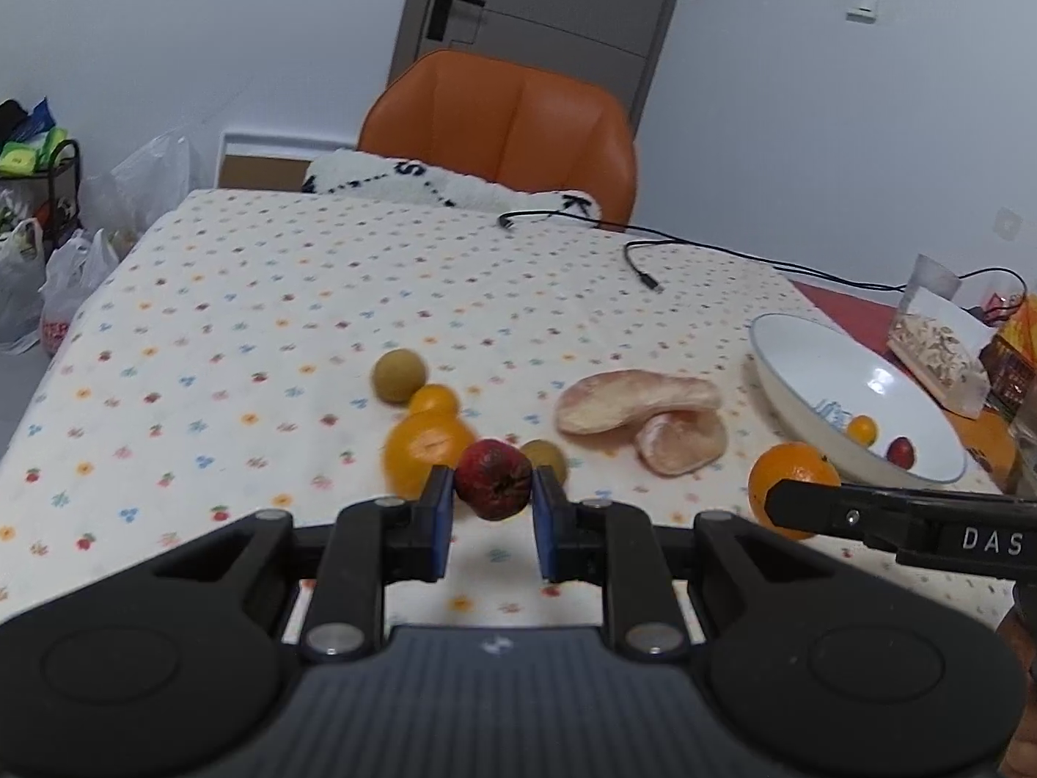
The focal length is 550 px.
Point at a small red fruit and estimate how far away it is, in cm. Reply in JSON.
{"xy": [493, 480], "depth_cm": 14.9}
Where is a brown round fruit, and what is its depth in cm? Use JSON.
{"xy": [399, 376], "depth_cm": 26.3}
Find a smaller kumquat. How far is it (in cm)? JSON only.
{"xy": [434, 401], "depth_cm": 24.7}
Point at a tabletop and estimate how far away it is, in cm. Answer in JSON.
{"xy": [245, 300], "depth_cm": 31.6}
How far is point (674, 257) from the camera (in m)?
0.61
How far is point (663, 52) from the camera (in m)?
1.66
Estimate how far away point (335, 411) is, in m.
0.25
